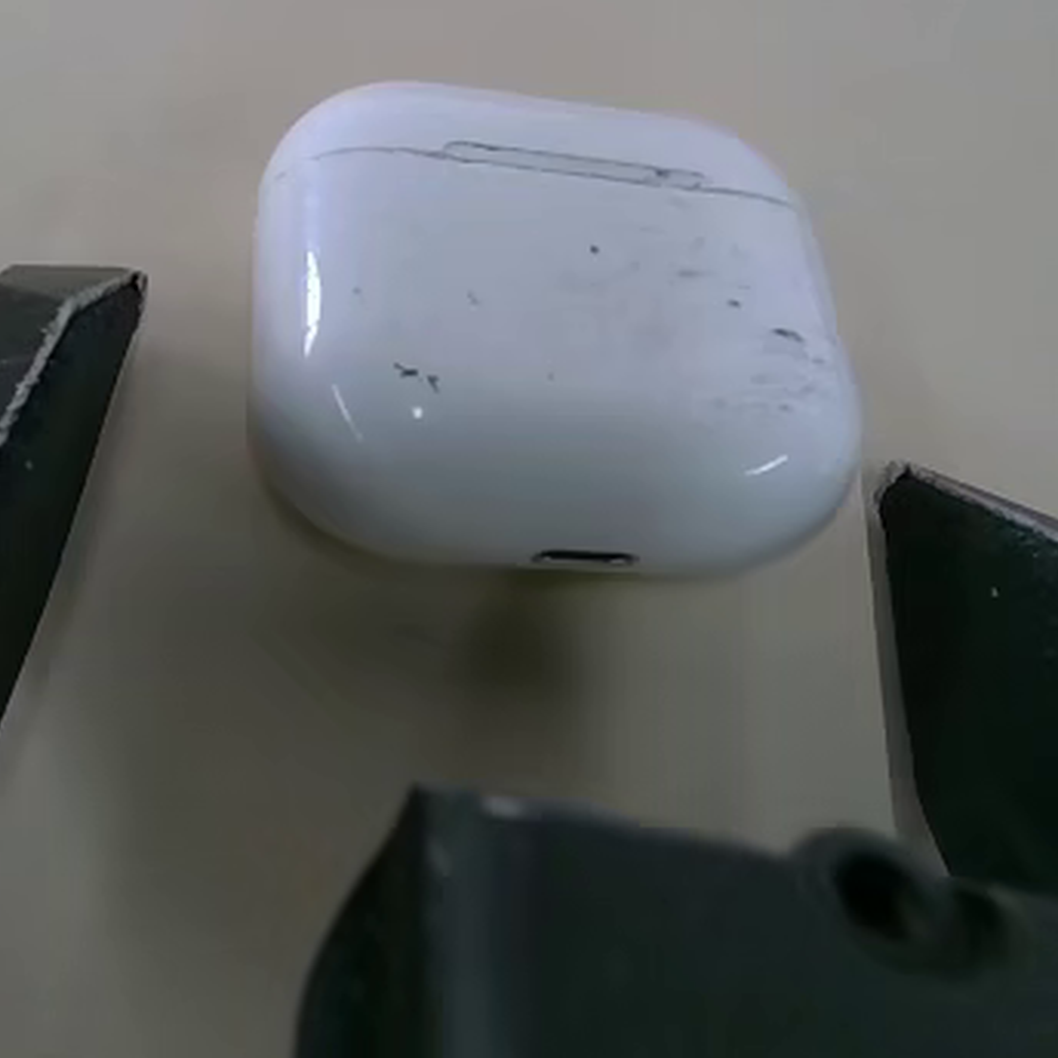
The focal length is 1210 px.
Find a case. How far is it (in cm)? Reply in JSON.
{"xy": [536, 339], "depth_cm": 9.0}
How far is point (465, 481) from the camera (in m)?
0.086
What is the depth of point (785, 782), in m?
0.099
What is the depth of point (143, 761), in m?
0.086
